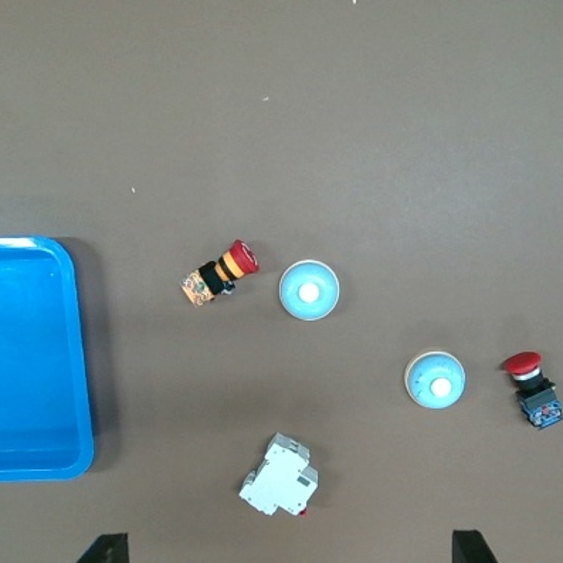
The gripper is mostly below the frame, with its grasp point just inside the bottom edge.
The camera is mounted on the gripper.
Measured in the wrist cam image, the bells at pixel (309, 290)'s vertical distance from the end effector's aim line is 6.7 centimetres up.
